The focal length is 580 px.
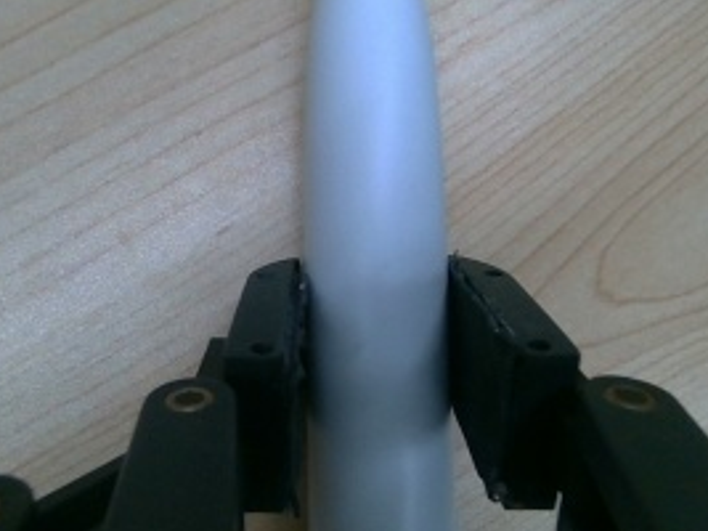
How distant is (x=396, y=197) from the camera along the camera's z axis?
87mm

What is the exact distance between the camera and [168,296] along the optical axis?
0.107 m

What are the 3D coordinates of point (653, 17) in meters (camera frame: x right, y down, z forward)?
(0.063, -0.053, 0.127)

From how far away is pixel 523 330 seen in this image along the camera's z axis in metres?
0.076

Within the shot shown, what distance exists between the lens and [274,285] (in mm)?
86

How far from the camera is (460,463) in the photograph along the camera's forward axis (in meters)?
0.107

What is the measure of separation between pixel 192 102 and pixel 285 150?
0.066 ft

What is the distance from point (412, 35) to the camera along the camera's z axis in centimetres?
9.1

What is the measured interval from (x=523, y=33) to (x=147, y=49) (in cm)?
7.6

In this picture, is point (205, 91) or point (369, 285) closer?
point (369, 285)

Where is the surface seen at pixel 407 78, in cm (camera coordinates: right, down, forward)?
(0.8, -2.9, 9.0)

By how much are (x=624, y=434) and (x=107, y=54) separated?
10.6cm

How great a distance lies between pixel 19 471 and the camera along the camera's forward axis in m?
0.101

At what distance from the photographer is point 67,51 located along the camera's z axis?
0.107 m

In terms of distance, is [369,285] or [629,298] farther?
[629,298]

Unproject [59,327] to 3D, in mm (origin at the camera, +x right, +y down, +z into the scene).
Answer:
(-55, 12, 104)

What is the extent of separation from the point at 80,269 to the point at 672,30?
0.131m

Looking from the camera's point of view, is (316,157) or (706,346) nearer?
(316,157)

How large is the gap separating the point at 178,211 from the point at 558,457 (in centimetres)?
7.7

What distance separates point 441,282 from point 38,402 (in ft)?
0.250

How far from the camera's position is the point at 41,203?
4.10 inches
